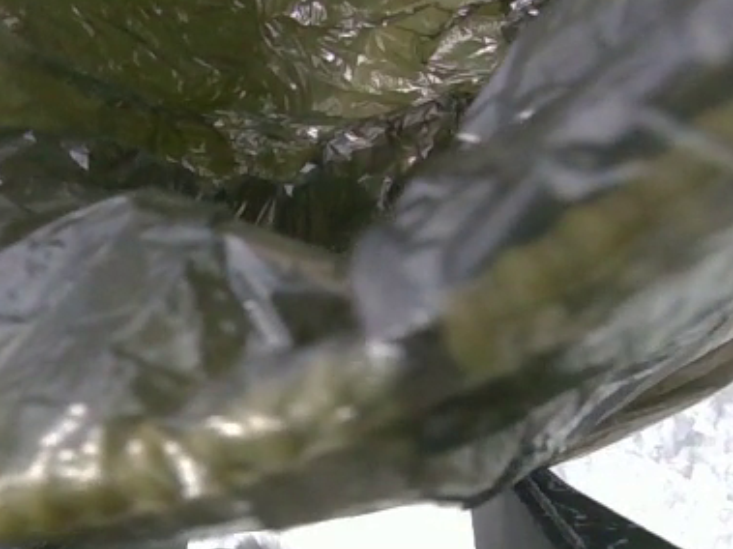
> How far from the camera would you say the spot at pixel (405,70) is? A rough figure will do. Reply in plain English.
The camera is 273 millimetres from the spot at pixel (405,70).
> Which lies at the greater depth: the spot at pixel (327,76) or the spot at pixel (627,530)? Reply in plain English.
It's the spot at pixel (327,76).
> Tell me the distance between the spot at pixel (405,70) and the spot at pixel (393,89). A rough figure will do. Reply in plain English.
roughly 8 millimetres
> Can you tell if the spot at pixel (323,60) is more than 160 millimetres away from the camera?
yes
> What distance separates the spot at pixel (643,470) from the camera? A rough figure will do. Reply in plain English.
About 299 millimetres.
> depth of the spot at pixel (672,432)
A rough figure will do. Reply in plain English.
That's 299 millimetres.
> Find the distance between the spot at pixel (393,89) and the camera. A rough figure will do. Reply in plain English.
273 millimetres.
